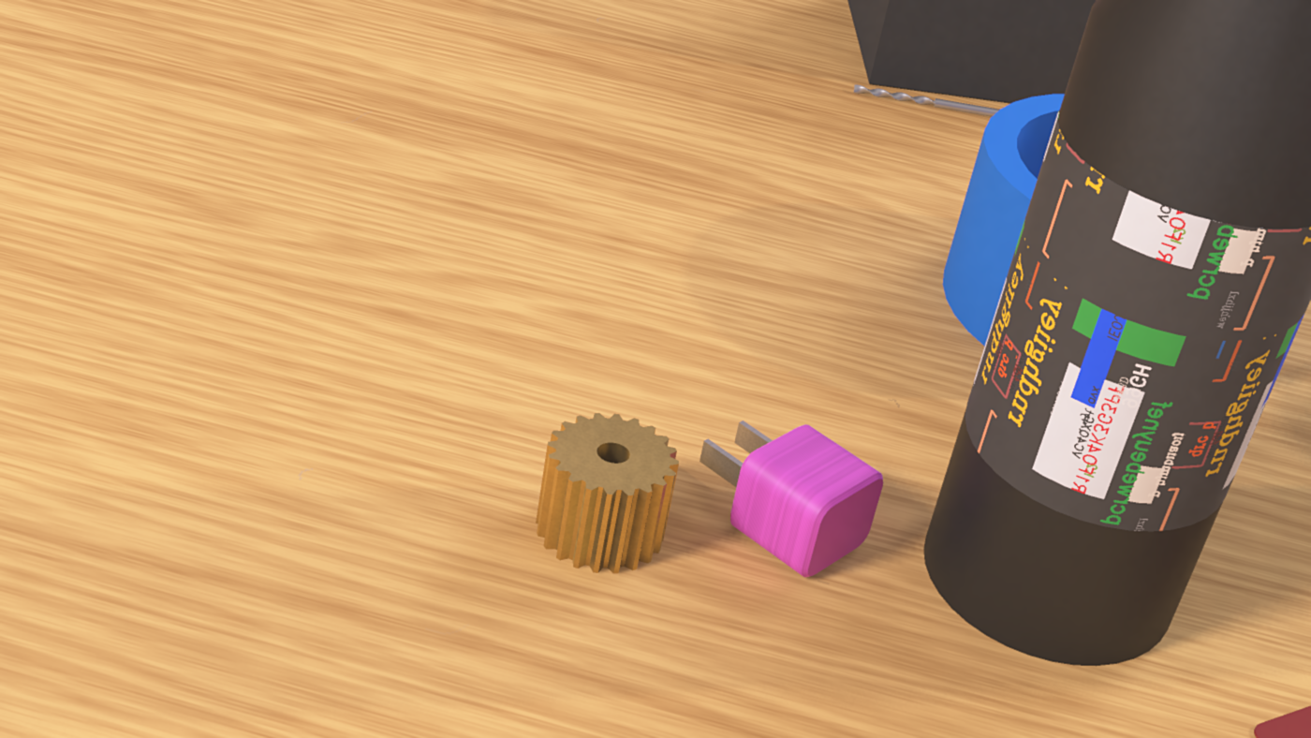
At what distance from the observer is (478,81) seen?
592 millimetres

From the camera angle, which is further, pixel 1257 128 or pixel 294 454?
pixel 294 454

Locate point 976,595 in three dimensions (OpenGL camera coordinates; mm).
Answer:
(72, -51, -403)

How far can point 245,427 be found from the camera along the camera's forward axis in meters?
0.42

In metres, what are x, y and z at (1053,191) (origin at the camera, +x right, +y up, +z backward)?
(0.080, 0.036, -0.359)

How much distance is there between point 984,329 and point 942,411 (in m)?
0.04

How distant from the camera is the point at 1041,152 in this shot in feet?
1.76

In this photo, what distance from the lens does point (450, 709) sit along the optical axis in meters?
0.36

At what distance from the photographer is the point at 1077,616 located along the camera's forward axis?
393 mm

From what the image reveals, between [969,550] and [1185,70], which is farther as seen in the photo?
[969,550]

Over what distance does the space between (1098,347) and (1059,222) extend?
0.03m

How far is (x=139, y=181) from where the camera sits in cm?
50.9

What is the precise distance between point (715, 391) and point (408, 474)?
9.0 cm

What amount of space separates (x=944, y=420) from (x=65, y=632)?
22.8 cm

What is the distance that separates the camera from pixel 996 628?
0.40m

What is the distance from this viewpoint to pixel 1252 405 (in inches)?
14.51

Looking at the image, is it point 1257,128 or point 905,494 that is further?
point 905,494
